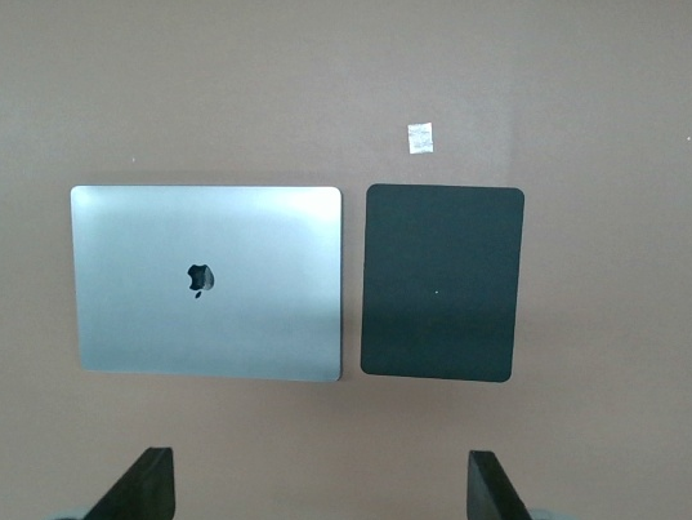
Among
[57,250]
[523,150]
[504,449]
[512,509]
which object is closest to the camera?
[512,509]

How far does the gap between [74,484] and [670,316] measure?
710 millimetres

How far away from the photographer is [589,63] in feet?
1.617

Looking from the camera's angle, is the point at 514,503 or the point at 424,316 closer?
the point at 514,503

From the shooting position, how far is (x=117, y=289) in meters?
0.561

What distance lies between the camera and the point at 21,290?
58.6 cm

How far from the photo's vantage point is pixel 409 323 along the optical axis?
53.7cm

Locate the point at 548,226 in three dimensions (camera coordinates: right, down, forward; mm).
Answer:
(209, -34, 513)

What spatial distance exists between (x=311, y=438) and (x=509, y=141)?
38.8 cm

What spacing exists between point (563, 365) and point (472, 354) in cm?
9.8

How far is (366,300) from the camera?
54.0 centimetres

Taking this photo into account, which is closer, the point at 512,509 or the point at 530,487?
the point at 512,509

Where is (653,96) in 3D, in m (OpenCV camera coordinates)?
(0.305, -0.162, 0.489)

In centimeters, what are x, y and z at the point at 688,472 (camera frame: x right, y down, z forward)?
(36.9, 22.9, 52.1)

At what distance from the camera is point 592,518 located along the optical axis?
537 mm

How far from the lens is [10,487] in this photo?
2.016 feet

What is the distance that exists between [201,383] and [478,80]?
44.6cm

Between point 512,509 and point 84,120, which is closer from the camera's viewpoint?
point 512,509

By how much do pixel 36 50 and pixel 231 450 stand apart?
19.56 inches

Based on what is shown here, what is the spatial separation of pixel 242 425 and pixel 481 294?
30.7 cm

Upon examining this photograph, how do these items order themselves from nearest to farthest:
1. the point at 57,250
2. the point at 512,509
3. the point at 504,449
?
the point at 512,509
the point at 504,449
the point at 57,250

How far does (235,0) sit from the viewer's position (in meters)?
0.526

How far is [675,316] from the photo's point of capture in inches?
19.97
